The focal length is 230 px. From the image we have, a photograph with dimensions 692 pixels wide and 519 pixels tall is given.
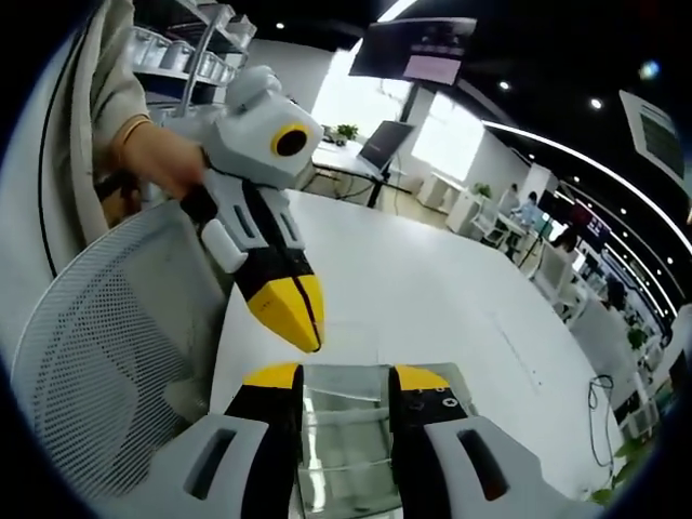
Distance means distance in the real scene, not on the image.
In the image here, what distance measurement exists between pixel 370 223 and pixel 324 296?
1.242 feet

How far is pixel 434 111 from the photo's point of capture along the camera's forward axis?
3.937 m

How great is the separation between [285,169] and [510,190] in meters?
4.771

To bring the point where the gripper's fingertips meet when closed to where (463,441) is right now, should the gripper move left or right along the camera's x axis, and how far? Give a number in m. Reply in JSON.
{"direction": "right", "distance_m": 0.031}

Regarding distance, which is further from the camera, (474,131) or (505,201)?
(474,131)

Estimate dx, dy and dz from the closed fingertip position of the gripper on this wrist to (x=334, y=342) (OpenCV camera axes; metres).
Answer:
(-0.011, -0.015, 0.007)

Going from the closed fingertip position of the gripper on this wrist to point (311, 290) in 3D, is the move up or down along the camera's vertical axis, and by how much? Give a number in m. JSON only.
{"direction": "up", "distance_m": 0.045}

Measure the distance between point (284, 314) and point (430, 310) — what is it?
365 mm

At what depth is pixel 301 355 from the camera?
0.858ft

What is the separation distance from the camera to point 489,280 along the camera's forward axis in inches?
25.75

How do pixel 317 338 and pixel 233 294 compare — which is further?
pixel 233 294

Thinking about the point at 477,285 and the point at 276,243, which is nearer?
the point at 276,243

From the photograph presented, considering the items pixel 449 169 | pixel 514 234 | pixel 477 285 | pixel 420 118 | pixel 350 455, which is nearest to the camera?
pixel 350 455

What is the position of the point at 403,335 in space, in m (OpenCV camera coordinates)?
(0.090, 0.114, 0.344)

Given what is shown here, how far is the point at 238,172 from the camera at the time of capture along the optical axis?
0.131m

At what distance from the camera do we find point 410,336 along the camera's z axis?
0.346 meters

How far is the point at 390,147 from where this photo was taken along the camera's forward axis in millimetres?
773

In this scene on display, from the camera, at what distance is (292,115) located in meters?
0.118

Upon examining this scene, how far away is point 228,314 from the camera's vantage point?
270mm

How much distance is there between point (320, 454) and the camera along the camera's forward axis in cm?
16.6

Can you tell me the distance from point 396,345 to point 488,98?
540.1 centimetres

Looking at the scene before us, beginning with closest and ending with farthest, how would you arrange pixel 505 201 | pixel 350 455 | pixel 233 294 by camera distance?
pixel 350 455
pixel 233 294
pixel 505 201

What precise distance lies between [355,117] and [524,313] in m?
4.548

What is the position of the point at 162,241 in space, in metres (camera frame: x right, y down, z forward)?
(-0.190, -0.023, 0.179)

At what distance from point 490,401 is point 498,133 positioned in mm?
6105

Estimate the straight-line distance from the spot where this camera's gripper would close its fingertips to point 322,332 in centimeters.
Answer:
2.9

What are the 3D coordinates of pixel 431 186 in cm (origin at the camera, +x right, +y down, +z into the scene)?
(173.2, -158.7, 425.2)
